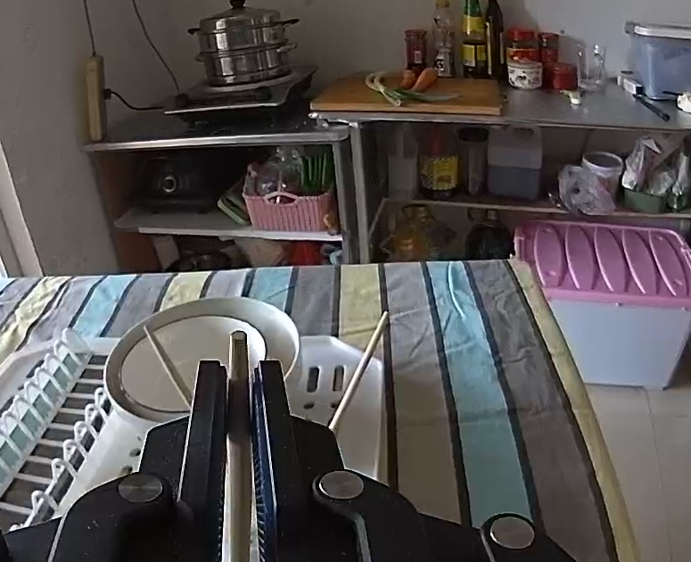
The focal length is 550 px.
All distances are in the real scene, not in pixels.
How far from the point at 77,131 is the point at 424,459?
1.309 m

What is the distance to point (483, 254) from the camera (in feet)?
5.410

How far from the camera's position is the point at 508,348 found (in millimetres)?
512

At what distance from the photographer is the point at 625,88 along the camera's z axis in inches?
51.26

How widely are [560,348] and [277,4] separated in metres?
1.419

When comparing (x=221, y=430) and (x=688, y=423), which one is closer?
(x=221, y=430)

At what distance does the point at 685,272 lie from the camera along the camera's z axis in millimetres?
1252

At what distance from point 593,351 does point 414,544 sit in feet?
4.649

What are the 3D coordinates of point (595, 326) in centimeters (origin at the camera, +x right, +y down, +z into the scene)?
(63.4, 12.1, 128.0)

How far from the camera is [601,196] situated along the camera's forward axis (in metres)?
1.410

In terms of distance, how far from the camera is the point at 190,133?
1301 millimetres

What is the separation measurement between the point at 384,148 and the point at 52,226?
0.935m

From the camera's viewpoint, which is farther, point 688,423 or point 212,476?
point 688,423

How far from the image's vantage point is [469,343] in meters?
0.526

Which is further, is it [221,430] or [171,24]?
[171,24]

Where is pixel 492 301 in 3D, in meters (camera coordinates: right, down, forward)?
(0.161, 0.023, 0.583)

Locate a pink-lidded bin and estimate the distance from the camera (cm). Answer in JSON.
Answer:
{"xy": [612, 294], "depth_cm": 122.4}

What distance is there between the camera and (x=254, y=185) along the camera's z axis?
1.382m
